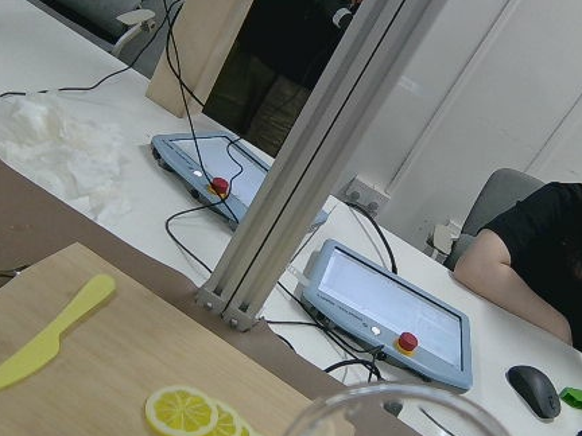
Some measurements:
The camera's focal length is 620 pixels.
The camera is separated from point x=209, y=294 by 66.3 centimeters.
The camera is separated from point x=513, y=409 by 99.7 centimeters.
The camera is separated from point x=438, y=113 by 243.1 centimeters.
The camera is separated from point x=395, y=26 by 51.9 centimeters.
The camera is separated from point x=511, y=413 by 98.5 centimeters.
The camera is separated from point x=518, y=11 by 222.1 centimeters.
